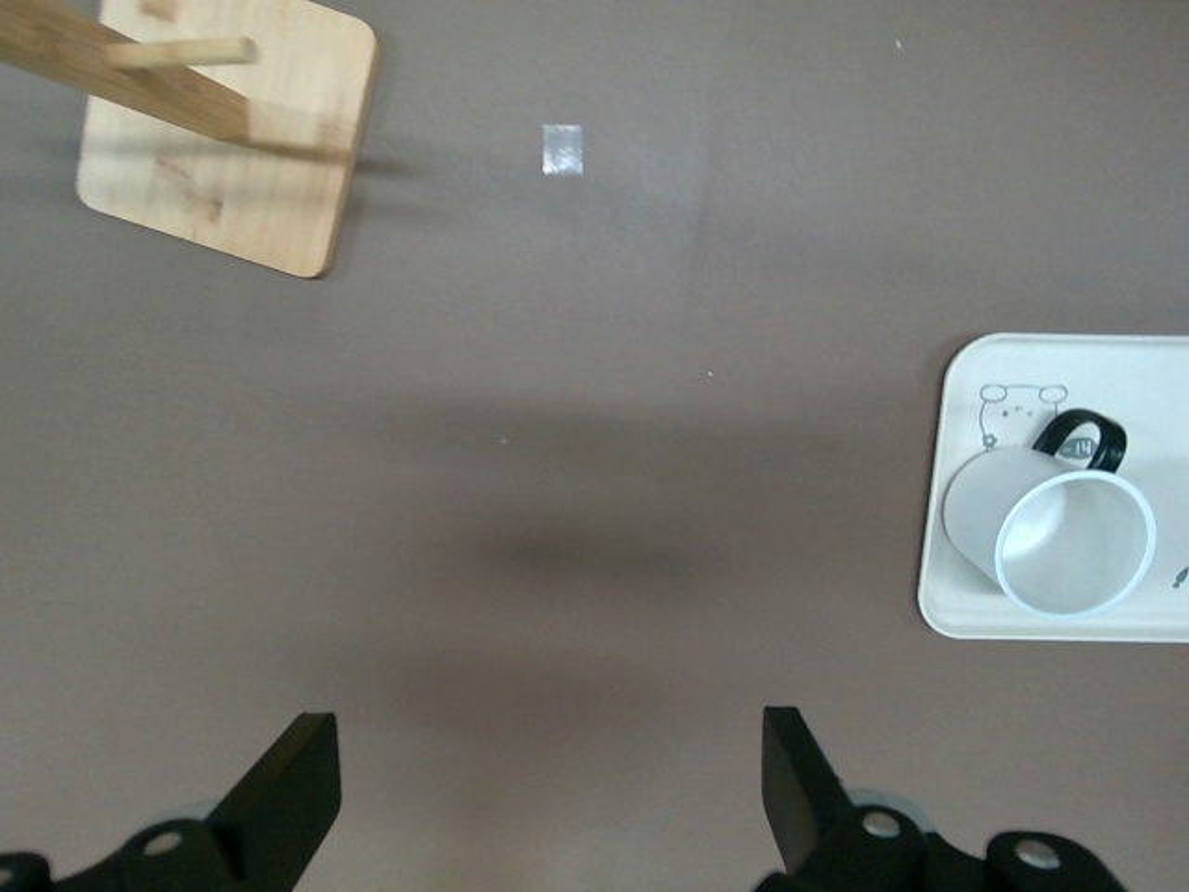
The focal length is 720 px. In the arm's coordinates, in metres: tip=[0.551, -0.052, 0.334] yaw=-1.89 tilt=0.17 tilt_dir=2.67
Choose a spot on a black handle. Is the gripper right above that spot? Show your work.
Black handle: pixel (1111, 437)
Spot straight below the gripper: (596, 421)
Offset right in the image ~ 0.308 m
Offset up in the image ~ -0.001 m
Image right, in the arm's axes = (cos(yaw), sin(yaw)) = (cos(-1.89), sin(-1.89)) = (-0.314, -0.949)
Image up, in the arm's axes = (-sin(yaw), cos(yaw)) = (0.949, -0.314)
Move = offset right * image right + offset up * image up = 0.308 * (-0.314, -0.949) + (-0.001) * (0.949, -0.314) = (-0.098, -0.292) m
Target = tip + move = (0.551, -0.052) + (-0.098, -0.292) = (0.453, -0.344) m
Length of the move = sqrt((-0.098)**2 + (-0.292)**2) = 0.308 m
Lined up (within 0.02 m)? 0.308 >= 0.02, so no
